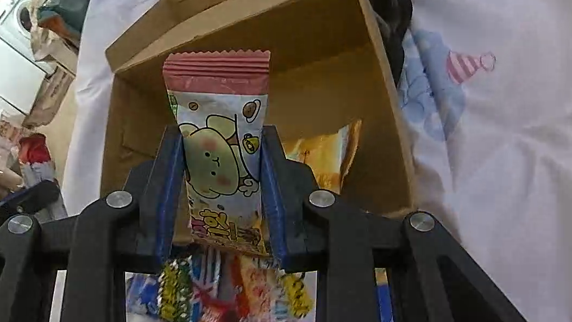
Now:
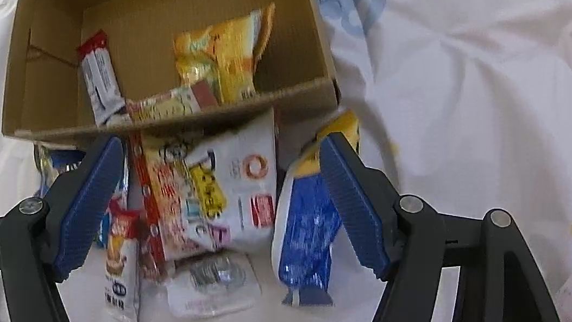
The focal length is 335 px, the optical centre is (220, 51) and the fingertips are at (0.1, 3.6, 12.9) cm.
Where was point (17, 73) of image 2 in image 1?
[112, 172]
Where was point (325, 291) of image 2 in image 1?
out of view
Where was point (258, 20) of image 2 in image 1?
[346, 137]
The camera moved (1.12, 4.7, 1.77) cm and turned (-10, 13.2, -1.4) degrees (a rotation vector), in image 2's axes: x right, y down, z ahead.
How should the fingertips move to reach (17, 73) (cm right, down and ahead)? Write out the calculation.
In image 1: (112, 172)
Lens distortion: too large to triangulate
Depth by eye ~ 28.5 cm
Right of the camera ~ -19.9 cm
Down from the camera ~ 2.1 cm
Offset = (right, down, depth) - fingertips = (-19.9, 2.1, 28.5) - (0.1, 3.6, 12.9) = (-20.0, -1.5, 15.6) cm
If I closed now, would that point be between the fingertips? no
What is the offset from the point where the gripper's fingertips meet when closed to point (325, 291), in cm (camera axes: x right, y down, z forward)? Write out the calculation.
In image 1: out of view, so can't triangulate
Depth by eye ~ 12.4 cm
Right of the camera ~ 5.0 cm
Down from the camera ~ 11.4 cm
Offset = (right, down, depth) - fingertips = (5.0, 11.4, 12.4) - (0.1, 3.6, 12.9) = (4.9, 7.8, -0.5) cm
If I closed now, would that point be between the fingertips? no
